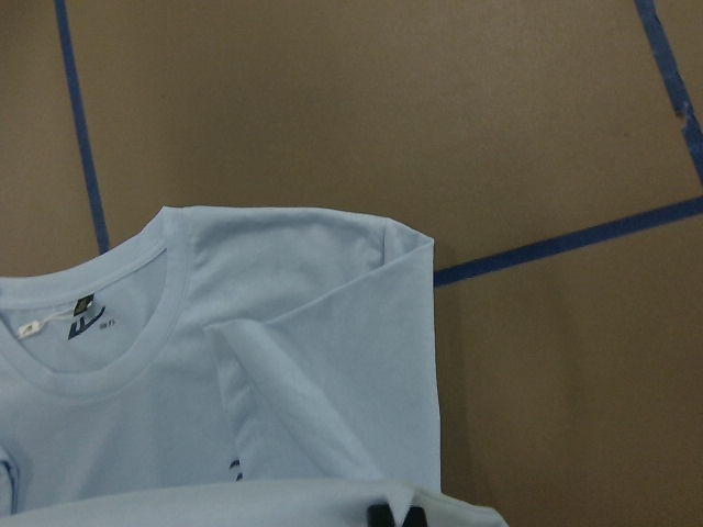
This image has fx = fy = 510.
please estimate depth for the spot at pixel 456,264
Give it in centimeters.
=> 31.9 cm from the camera.
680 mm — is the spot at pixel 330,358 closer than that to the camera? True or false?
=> true
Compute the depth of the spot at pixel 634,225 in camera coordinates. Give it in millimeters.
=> Looks like 296 mm.
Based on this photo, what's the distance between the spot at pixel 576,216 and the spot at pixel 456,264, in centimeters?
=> That's roughly 7.6 cm.
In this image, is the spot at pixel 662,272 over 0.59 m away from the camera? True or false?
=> false
